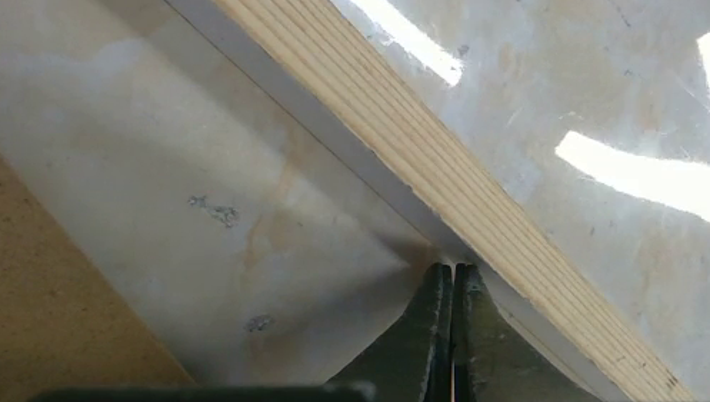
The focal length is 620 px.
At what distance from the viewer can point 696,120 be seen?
0.191 m

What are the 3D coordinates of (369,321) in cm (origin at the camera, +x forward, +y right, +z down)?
(14.4, 0.4, 2.8)

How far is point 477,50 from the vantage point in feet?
0.486

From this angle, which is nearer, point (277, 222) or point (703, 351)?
point (277, 222)

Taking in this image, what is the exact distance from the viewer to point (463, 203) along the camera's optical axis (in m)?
0.133

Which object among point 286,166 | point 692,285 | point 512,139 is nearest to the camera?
point 286,166

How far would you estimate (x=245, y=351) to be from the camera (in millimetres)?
132

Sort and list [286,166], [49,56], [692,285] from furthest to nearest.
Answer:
[692,285] → [286,166] → [49,56]

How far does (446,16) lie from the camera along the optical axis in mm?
143

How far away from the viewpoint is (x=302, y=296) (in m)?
0.136

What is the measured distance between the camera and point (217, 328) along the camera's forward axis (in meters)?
0.129

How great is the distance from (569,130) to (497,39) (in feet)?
0.115

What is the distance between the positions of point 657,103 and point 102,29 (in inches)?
6.01

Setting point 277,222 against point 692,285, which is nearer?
point 277,222

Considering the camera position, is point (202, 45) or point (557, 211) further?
point (557, 211)

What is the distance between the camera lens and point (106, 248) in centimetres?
11.8

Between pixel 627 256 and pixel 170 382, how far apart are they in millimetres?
135

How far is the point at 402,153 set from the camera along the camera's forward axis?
12.5 centimetres

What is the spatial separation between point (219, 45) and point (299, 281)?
0.166ft

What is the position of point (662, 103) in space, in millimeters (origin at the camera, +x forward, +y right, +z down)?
(181, 96, -31)

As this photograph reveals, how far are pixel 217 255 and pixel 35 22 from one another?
50mm

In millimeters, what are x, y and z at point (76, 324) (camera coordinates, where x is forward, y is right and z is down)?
(114, -47, 21)

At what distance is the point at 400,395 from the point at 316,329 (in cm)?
6.7
